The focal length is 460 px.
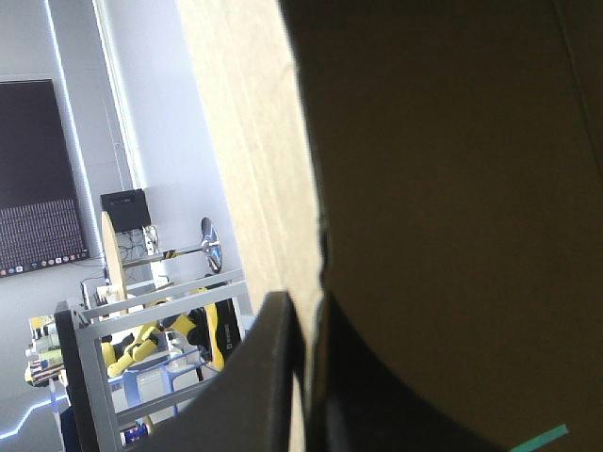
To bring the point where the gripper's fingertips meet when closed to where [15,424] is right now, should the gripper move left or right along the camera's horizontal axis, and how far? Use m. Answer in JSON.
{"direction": "left", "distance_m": 2.254}

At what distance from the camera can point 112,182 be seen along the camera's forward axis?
4438mm

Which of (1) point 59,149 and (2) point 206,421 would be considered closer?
(2) point 206,421

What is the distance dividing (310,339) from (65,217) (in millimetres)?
4687

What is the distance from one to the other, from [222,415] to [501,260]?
0.397 feet

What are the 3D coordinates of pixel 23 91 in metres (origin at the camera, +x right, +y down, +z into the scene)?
(-2.464, -0.998, 4.228)

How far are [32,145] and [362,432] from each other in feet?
15.87

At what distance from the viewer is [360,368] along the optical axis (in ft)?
0.26

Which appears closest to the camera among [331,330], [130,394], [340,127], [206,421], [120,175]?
[206,421]

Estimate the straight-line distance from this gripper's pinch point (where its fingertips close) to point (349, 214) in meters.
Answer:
0.04

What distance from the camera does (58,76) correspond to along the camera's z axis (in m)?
4.35

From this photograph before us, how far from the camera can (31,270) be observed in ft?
13.56

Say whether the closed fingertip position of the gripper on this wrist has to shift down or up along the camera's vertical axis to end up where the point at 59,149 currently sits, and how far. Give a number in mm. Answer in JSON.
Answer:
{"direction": "up", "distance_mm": 522}

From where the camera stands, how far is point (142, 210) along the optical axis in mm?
4379

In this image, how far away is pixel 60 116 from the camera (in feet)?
14.28

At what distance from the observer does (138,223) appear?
14.313 ft

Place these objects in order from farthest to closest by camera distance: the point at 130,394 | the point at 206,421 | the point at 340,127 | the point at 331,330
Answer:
the point at 130,394, the point at 340,127, the point at 331,330, the point at 206,421

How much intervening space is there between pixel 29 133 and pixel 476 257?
4.80 meters

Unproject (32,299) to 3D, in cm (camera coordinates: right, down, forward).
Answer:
(-231.1, 84.9, 410.4)

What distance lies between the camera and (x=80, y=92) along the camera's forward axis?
436.9cm

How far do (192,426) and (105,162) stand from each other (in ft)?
15.54

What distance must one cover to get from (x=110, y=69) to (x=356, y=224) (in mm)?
4859

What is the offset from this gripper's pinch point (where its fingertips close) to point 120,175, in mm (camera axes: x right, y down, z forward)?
(-1694, -291, 4343)

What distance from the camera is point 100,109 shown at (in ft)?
14.55

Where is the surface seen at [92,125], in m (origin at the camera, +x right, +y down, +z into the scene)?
(-1.919, -0.724, 4.399)

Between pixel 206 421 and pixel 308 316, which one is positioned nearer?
pixel 206 421

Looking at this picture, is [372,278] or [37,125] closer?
[372,278]
